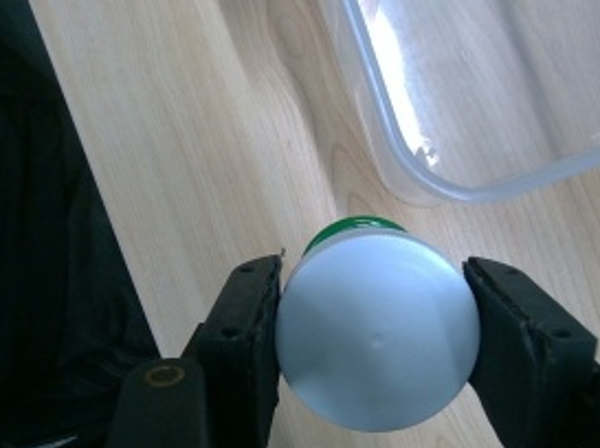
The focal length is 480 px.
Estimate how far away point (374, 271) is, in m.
0.086
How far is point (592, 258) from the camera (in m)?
0.269
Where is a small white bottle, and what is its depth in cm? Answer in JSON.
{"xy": [376, 330], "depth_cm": 8.7}
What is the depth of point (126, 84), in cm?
26.8
